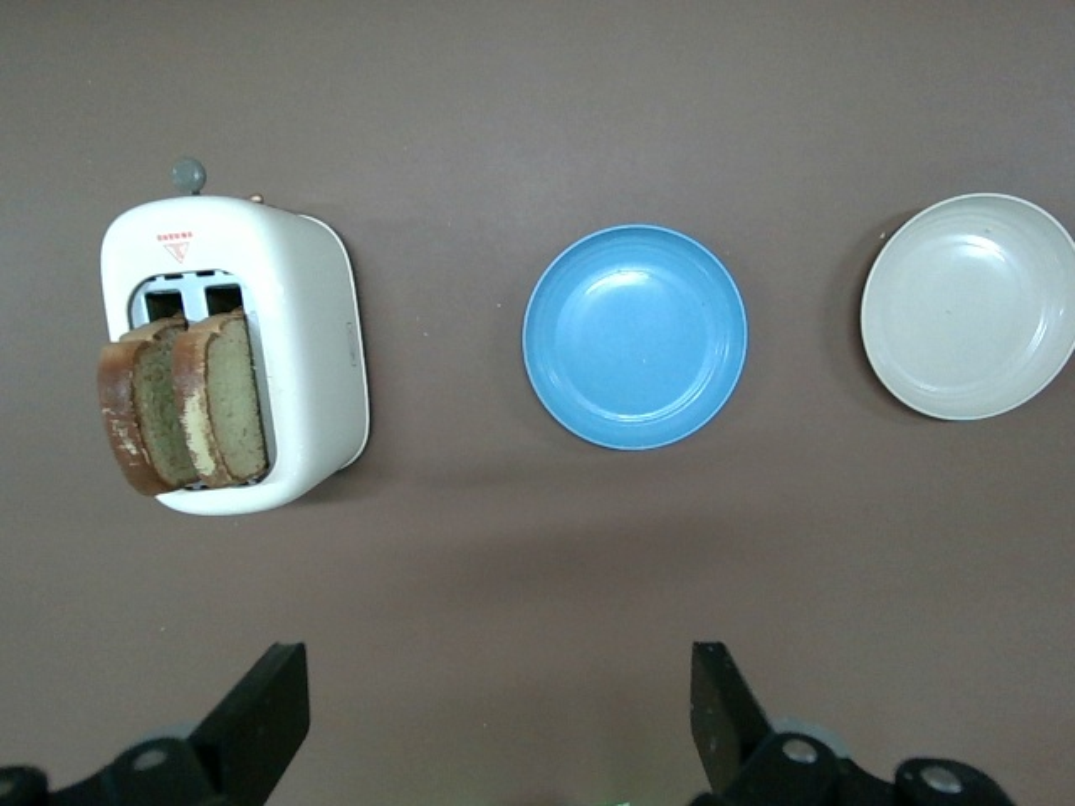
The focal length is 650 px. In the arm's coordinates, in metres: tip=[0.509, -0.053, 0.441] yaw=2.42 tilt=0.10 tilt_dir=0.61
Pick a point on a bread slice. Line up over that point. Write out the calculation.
Bread slice: at (140, 412)
Spot straight below the gripper: (542, 389)
Error right in the image ≈ -0.237 m
Error up in the image ≈ 0.024 m, ignoring height (the point only appears below the landing spot because of the viewpoint)
Image right, in the arm's axes = (cos(yaw), sin(yaw)) = (cos(2.42), sin(2.42)) = (-0.751, 0.661)
Image up, in the arm's axes = (-sin(yaw), cos(yaw)) = (-0.661, -0.751)
Move = error right · image right + error up · image up = -0.237 · (-0.751, 0.661) + 0.024 · (-0.661, -0.751) = (0.162, -0.175) m
Target = tip + move = (0.509, -0.053) + (0.162, -0.175) = (0.671, -0.228) m
Length of the move = √(0.162² + (-0.175)²) = 0.238 m
Already lined up (within 0.02 m)? 0.238 ≥ 0.02, so no
